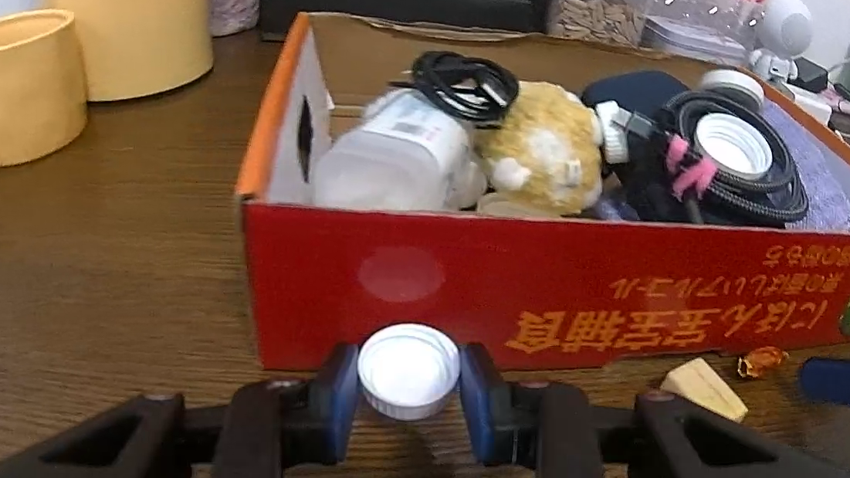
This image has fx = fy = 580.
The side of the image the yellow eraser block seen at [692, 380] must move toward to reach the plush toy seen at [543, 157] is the left.
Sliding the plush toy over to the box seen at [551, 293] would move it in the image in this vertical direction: down.
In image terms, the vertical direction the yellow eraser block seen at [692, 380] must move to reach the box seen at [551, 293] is up.
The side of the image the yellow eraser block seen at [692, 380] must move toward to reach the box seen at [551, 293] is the left.
